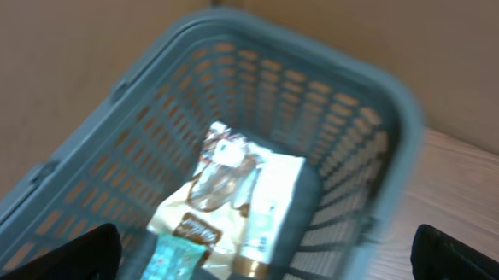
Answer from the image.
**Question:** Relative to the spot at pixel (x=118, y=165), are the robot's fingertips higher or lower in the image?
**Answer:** lower

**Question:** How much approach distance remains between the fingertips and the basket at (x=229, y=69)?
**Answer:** 0.344 m

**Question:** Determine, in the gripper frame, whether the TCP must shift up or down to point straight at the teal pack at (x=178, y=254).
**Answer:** down

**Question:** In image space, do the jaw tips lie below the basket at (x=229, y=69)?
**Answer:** yes

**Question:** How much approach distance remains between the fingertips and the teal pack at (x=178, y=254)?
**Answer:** 0.242 m

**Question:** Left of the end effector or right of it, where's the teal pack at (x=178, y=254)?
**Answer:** left

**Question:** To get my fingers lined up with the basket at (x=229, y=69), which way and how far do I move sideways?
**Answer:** left by 0.048 m

